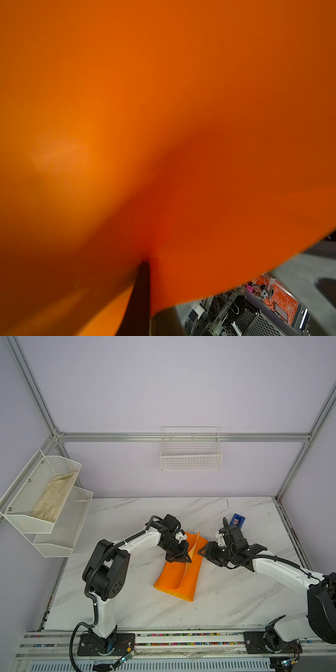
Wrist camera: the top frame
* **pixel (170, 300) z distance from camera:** 7 centimeters
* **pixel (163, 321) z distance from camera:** 6 centimeters
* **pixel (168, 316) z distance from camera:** 6 centimeters
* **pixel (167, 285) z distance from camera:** 8 centimeters
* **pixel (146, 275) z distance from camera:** 8 centimeters
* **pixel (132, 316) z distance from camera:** 6 centimeters
